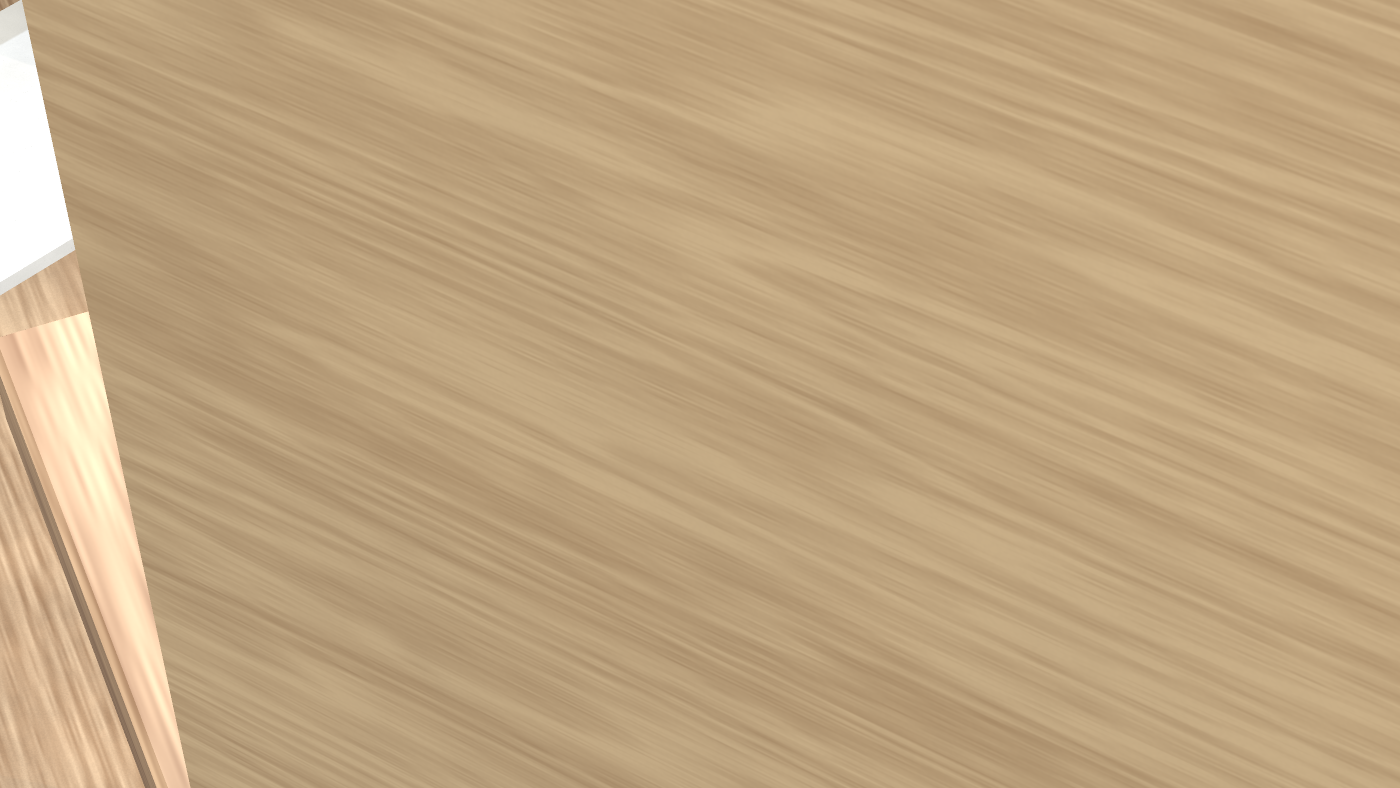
(1) Can you tell if point x=1063, y=310 is closer to the camera than point x=129, y=525? (Y/N)
Solution: Y
(2) For this image, determine the depth of point x=1266, y=679. Tell me briefly.
Solution: Point x=1266, y=679 sits about 478 millimeters away.
(3) What's the camera depth reading for point x=438, y=677? Tell me briefly.
Solution: Roughly 604 millimeters from the viewpoint.
(4) Which lies at a shorter distance from the camera: point x=144, y=614 or point x=557, y=628? Tell me briefly.
Solution: Point x=557, y=628 is nearer.
(5) Determine the distance from point x=1063, y=310 to point x=144, y=614. Tell me briefly.
Solution: approx 352 millimeters
